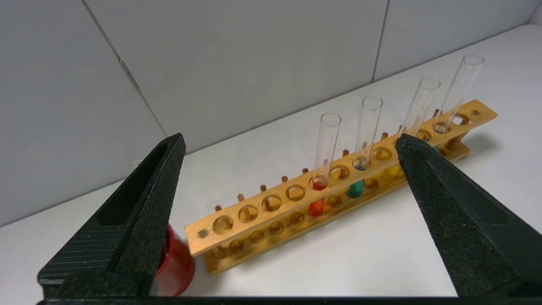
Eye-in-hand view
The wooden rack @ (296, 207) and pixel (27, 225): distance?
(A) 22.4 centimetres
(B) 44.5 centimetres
(B)
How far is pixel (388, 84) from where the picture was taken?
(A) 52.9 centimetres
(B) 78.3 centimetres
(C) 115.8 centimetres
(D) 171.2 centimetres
(A)
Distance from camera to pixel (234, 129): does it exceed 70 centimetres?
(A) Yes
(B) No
(B)
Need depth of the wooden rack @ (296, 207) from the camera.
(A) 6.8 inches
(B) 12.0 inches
(B)
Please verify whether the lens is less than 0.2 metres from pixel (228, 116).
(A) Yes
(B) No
(B)
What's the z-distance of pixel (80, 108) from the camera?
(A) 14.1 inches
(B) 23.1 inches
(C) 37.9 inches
(A)
